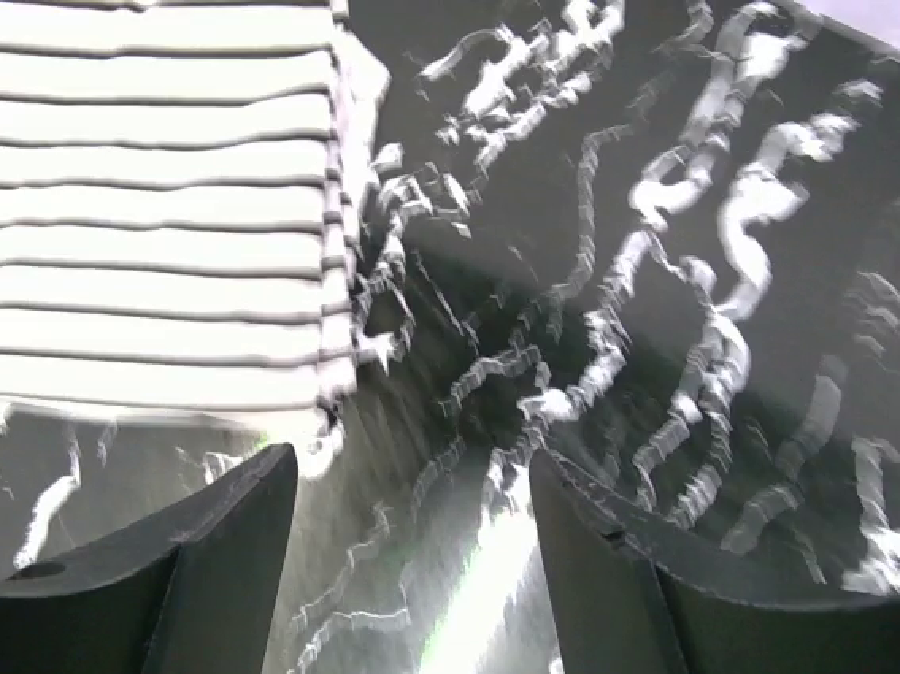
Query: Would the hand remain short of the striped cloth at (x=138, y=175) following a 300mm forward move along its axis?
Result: No
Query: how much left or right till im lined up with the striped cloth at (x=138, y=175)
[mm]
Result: left by 119
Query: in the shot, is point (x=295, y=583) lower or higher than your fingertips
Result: Lower
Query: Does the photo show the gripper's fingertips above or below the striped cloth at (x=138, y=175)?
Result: Below
